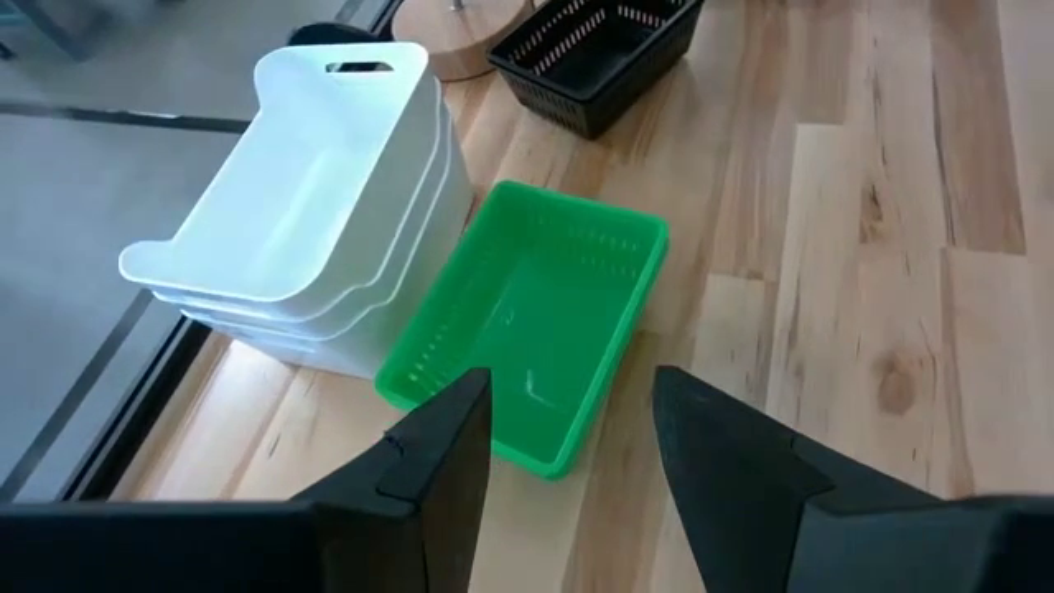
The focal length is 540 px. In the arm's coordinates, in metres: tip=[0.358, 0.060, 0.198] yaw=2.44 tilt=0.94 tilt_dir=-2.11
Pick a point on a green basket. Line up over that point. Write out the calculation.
Green basket: pixel (532, 305)
Spot straight below the gripper: (639, 549)
Gap right in the picture ≈ -0.056 m
Gap up in the picture ≈ 0.157 m
Picture right, in the arm's axes = (cos(yaw), sin(yaw)) = (cos(2.44), sin(2.44)) = (-0.764, 0.645)
Picture up, in the arm's axes = (-sin(yaw), cos(yaw)) = (-0.645, -0.764)
Move = gap right × picture right + gap up × picture up = -0.056 × (-0.764, 0.645) + 0.157 × (-0.645, -0.764) = (-0.058, -0.156) m
Target = tip + move = (0.358, 0.060) + (-0.058, -0.156) = (0.300, -0.096) m
Distance to move = √((-0.058)² + (-0.156)²) = 0.166 m
Lined up to begin with (within 0.02 m)? 0.166 ≥ 0.02, so no
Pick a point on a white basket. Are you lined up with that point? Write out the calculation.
White basket: pixel (305, 200)
Spot straight below the gripper: (639, 549)
Gap right in the picture ≈ -0.232 m
Gap up in the picture ≈ 0.254 m
Picture right, in the arm's axes = (cos(yaw), sin(yaw)) = (cos(2.44), sin(2.44)) = (-0.764, 0.645)
Picture up, in the arm's axes = (-sin(yaw), cos(yaw)) = (-0.645, -0.764)
Move = gap right × picture right + gap up × picture up = -0.232 × (-0.764, 0.645) + 0.254 × (-0.645, -0.764) = (0.013, -0.344) m
Target = tip + move = (0.358, 0.060) + (0.013, -0.344) = (0.371, -0.284) m
Distance to move = √(0.013² + (-0.344)²) = 0.344 m
Lined up (within 0.02 m)? 0.344 ≥ 0.02, so no
